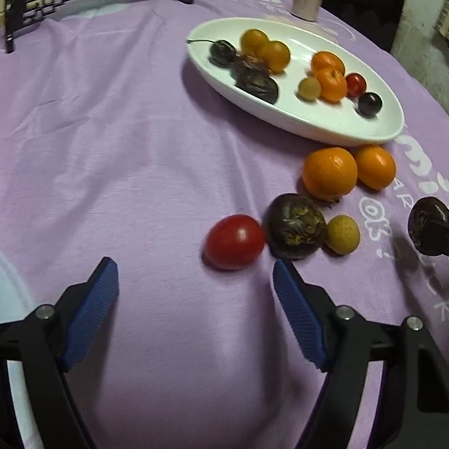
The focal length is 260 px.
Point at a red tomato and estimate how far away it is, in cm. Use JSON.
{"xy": [234, 241], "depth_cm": 12.8}
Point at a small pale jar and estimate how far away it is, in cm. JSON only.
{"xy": [307, 0], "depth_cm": 42.8}
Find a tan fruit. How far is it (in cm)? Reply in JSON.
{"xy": [342, 234], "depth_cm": 14.2}
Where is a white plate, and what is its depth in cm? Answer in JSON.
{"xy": [323, 125], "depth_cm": 16.8}
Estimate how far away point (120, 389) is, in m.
0.097
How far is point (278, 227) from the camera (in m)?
0.141
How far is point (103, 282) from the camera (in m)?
0.097
